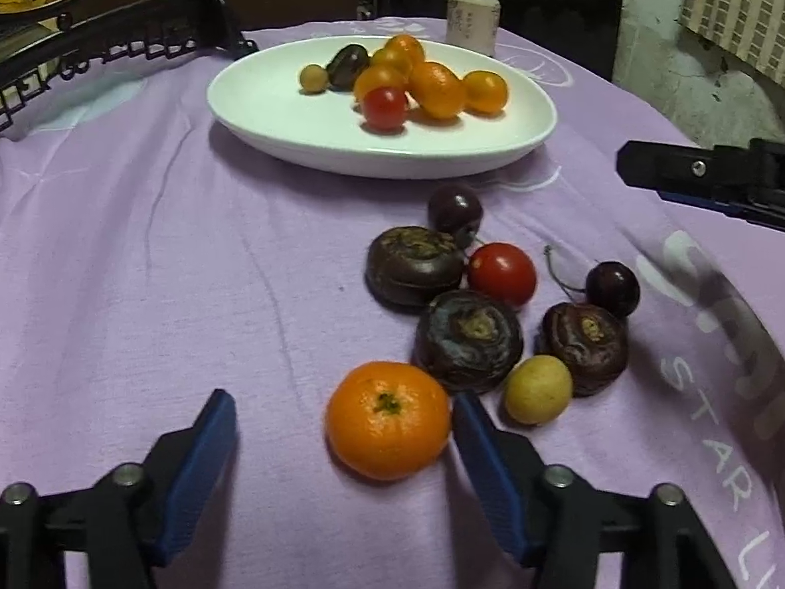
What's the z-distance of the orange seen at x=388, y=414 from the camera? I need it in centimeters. Approximately 11.0 cm.
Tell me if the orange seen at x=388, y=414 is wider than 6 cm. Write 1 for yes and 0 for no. 0
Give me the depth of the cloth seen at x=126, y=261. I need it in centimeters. Approximately 18.6 cm.
